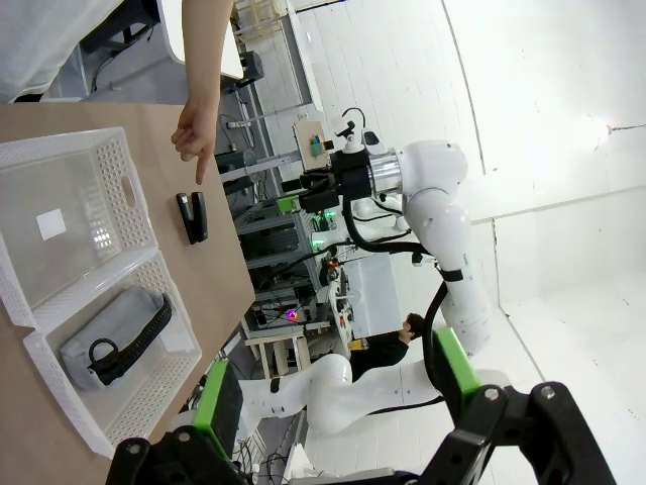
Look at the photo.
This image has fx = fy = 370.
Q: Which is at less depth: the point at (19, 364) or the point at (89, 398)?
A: point at (19, 364)
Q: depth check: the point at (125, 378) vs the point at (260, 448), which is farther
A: point at (260, 448)
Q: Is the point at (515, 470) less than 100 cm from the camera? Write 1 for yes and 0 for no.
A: 0
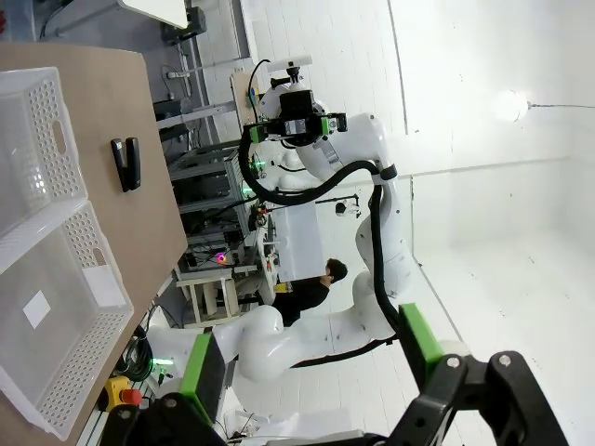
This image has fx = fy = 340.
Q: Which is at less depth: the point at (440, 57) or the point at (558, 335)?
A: point at (558, 335)
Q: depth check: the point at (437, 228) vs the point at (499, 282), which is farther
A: point at (437, 228)
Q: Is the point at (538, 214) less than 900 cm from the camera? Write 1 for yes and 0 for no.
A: 1
